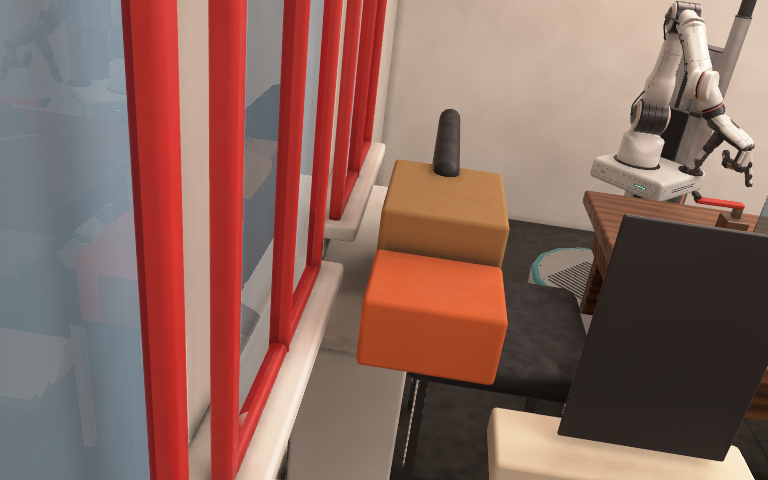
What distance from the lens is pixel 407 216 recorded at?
1.277 metres

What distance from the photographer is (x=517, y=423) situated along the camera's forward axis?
1.128 metres

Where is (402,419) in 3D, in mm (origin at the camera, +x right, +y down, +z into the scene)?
(64, 616, 2273)

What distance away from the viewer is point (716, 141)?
2003mm

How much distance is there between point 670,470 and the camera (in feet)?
3.509

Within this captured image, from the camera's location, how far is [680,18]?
7.128 feet

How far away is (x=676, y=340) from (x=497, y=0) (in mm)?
2768

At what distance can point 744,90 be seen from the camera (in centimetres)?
344.2

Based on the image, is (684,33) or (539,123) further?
(539,123)

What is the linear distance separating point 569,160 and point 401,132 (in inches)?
37.56

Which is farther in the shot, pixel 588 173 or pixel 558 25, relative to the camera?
pixel 588 173

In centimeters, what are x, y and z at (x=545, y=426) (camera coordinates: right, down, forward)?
(27.6, 31.8, 113.0)

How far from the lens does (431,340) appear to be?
1.144m

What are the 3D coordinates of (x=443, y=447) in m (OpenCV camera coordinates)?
(0.196, 0.682, 2.176)

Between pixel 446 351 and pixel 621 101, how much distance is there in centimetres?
280.9

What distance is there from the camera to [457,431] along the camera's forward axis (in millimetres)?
2251

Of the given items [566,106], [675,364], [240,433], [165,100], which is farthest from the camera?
[566,106]

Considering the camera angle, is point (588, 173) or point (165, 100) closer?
point (165, 100)

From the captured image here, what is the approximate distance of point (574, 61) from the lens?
3.470m

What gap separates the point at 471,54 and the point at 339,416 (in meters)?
2.416

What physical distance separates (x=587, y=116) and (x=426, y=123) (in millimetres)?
873

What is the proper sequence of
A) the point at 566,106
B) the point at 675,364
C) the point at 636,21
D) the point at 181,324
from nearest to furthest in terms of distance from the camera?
the point at 181,324
the point at 675,364
the point at 636,21
the point at 566,106

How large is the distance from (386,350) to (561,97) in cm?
274.9
